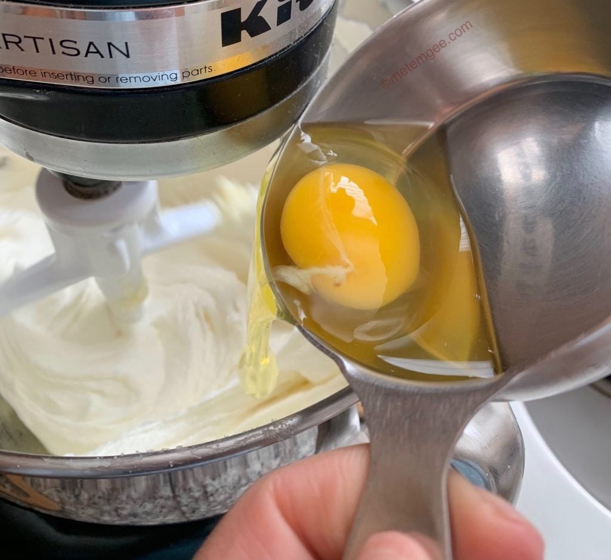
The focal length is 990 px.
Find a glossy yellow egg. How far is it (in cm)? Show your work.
Pixel: (351, 235)
Edges: (306, 175), (398, 296)
Apparent size = √((398 - 306)² + (296 - 175)²) = 152 px
Physical size ≈ 3.8 cm
Distance from the camera = focal length · physical size / apparent size = 990 · 3.8 / 152 = 24.8 cm
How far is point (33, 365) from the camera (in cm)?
33.2
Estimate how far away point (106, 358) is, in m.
0.33
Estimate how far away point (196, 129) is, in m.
0.22
